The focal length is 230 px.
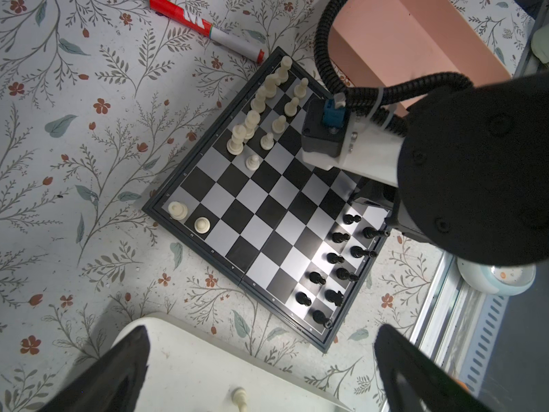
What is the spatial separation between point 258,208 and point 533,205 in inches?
8.38

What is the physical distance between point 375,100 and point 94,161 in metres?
0.276

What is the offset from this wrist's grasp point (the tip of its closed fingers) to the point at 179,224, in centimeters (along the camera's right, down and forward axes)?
(-9.4, -3.3, 14.4)

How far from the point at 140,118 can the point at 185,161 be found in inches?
2.98

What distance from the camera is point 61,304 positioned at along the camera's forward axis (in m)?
0.218

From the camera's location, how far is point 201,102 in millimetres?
281

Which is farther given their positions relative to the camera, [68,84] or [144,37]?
[144,37]

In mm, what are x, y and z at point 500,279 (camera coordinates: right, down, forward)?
(299, 92, 325)

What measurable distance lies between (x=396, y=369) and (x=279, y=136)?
0.787 ft

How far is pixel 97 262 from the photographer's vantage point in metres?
0.231

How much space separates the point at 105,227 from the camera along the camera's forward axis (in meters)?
0.237

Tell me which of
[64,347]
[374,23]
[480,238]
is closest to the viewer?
[480,238]

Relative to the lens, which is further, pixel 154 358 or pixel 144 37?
pixel 144 37

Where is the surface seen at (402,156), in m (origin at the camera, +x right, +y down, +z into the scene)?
(0.056, -0.020, 0.105)

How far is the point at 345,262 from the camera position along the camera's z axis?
0.935 feet

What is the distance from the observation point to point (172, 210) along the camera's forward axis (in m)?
0.213

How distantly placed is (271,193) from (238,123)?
0.283ft

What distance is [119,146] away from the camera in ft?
0.818

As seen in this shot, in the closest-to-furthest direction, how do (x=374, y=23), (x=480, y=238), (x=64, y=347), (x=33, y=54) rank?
(x=480, y=238)
(x=64, y=347)
(x=33, y=54)
(x=374, y=23)

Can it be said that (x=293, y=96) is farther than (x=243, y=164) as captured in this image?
Yes

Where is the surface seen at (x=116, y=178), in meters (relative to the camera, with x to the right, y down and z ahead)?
(-0.174, -0.029, 0.245)

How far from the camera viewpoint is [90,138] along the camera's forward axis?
0.242 m

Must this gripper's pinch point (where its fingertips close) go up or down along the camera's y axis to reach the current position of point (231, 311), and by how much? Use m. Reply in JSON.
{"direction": "down", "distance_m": 0.061}

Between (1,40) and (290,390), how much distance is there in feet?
1.561

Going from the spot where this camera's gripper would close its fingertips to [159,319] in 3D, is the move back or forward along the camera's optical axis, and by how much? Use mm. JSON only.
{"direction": "forward", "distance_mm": 111}

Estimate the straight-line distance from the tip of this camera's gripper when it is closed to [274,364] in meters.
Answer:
0.211

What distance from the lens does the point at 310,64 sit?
32.8 cm
